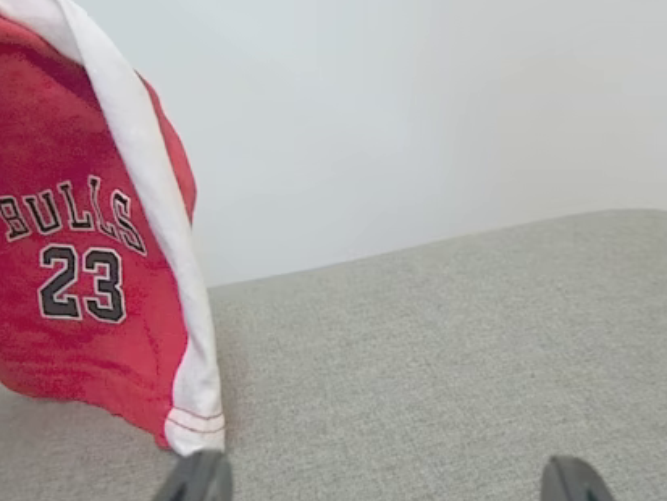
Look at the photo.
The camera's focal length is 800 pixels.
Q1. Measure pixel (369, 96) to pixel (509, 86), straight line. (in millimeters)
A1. The distance is about 114 millimeters.

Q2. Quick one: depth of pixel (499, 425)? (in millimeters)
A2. Roughly 288 millimeters from the viewpoint.

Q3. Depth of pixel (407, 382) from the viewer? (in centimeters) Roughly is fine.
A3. Its depth is about 33 centimeters.

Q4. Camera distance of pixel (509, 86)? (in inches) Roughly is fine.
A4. Around 26 inches.

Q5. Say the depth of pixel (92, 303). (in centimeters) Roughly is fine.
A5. That's 32 centimeters.

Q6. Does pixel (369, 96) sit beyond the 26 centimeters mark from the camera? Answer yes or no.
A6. Yes

